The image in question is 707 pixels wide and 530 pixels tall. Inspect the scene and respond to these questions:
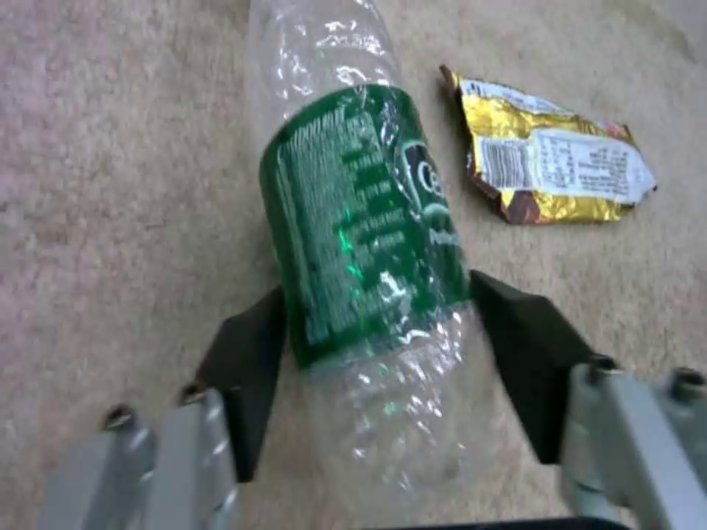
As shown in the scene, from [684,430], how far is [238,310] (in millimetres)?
123

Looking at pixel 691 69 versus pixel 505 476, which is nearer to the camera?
pixel 505 476

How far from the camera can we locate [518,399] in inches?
3.80

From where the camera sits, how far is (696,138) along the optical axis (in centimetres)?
36.9

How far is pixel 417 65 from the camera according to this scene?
21.3cm

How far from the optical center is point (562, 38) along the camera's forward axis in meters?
0.303

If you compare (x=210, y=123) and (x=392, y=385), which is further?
(x=210, y=123)

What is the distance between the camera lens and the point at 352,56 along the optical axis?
0.109m

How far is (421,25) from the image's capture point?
0.737ft

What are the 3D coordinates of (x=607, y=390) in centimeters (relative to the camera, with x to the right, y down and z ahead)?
(5.1, 1.9, 7.2)

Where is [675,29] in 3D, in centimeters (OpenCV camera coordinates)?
(39.3, -21.3, 43.7)

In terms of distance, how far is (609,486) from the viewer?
7.0cm

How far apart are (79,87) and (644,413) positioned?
17.8cm

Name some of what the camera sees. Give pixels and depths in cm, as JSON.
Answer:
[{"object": "long yellow-silver wrapper", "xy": [552, 162], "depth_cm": 22.7}, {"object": "green label", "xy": [353, 221], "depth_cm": 9.6}]

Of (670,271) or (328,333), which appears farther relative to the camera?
(670,271)

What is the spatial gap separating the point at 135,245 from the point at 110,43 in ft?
0.210

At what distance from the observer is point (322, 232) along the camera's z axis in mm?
98

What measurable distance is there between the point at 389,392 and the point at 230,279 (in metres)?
0.071
